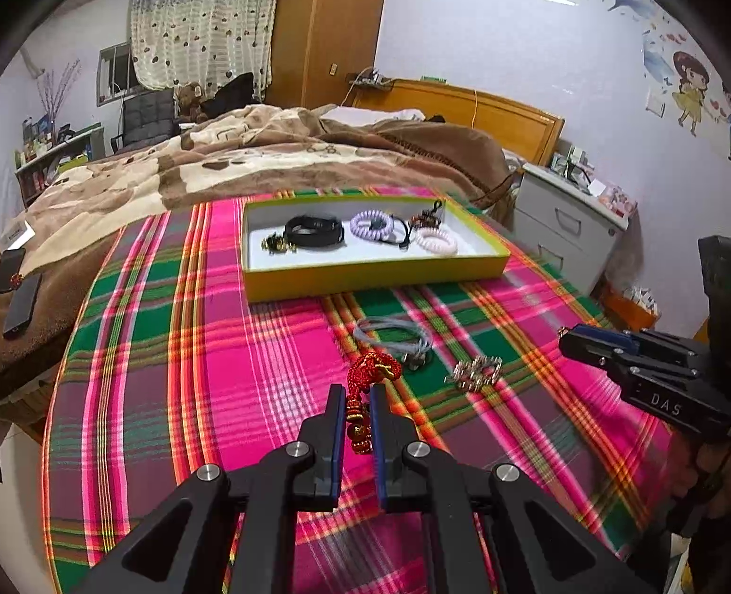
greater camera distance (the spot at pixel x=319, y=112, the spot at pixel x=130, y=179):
spot at pixel x=319, y=112
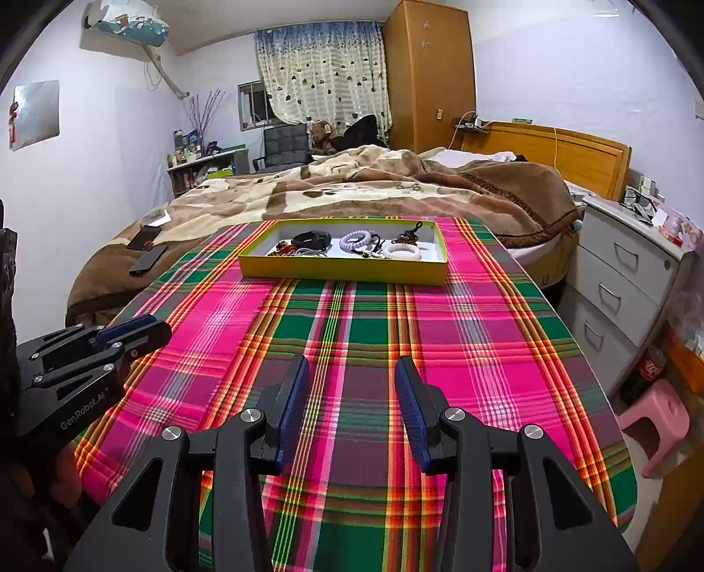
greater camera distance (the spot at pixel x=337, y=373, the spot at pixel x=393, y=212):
spot at pixel x=393, y=212
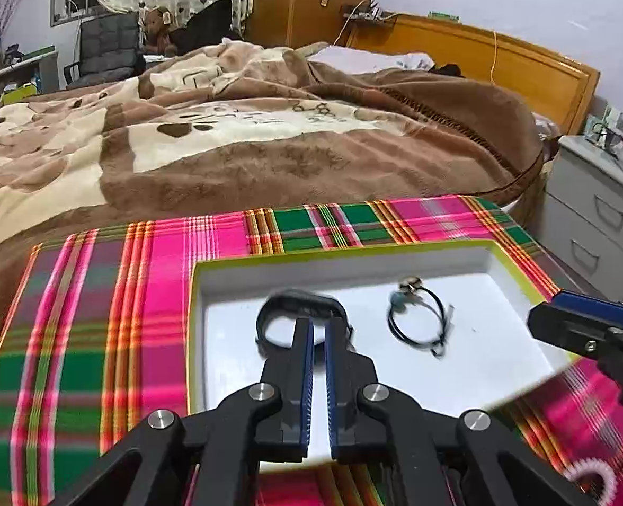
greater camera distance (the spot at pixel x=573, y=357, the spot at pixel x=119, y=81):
spot at pixel x=119, y=81
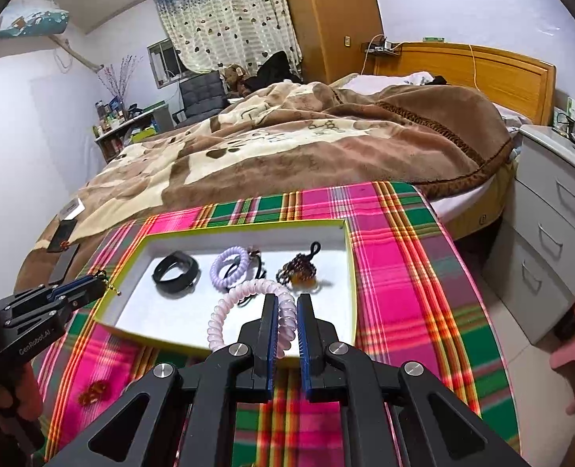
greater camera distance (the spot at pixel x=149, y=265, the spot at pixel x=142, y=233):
spot at pixel x=142, y=233
